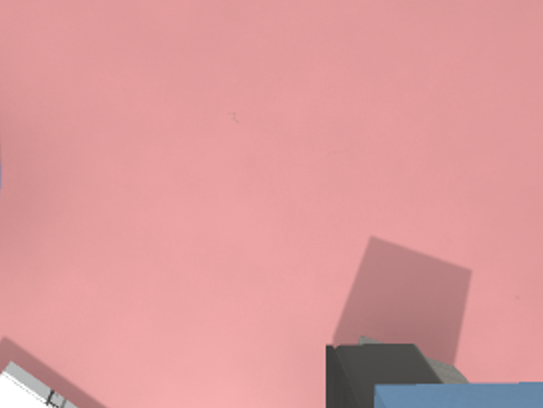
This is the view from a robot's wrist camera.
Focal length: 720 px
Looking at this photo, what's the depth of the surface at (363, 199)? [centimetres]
~27.9 cm
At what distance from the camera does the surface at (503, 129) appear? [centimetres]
~28.1 cm
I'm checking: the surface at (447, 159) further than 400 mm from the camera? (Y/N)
N
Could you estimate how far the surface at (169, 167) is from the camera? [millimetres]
~269 mm
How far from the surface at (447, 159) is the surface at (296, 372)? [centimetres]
~10.1 cm
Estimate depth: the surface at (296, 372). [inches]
~11.3 in
